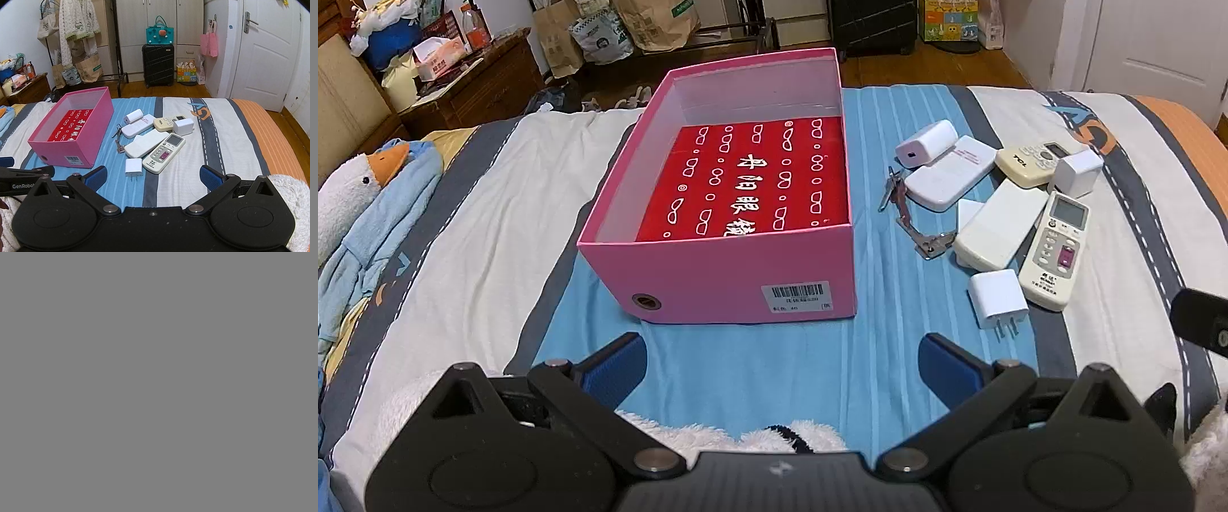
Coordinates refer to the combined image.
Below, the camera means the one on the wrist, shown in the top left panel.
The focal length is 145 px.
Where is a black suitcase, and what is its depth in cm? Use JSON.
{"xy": [158, 65], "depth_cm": 158.0}
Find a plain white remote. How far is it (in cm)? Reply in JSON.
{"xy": [145, 146], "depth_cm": 41.4}
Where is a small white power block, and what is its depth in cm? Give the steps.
Location: (133, 115)
Endpoints: (124, 121), (142, 112)
Span in pixels = √((142 - 124)² + (121 - 112)²) = 20 px
Actual span ≈ 7.2 cm
Depth = focal length × actual span / span in pixels = 145 × 7.2 / 20 = 52.2 cm
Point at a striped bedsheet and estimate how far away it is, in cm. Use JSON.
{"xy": [193, 174], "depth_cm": 35.2}
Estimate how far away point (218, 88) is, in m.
1.37
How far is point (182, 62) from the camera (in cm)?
174.4
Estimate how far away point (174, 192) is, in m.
0.33
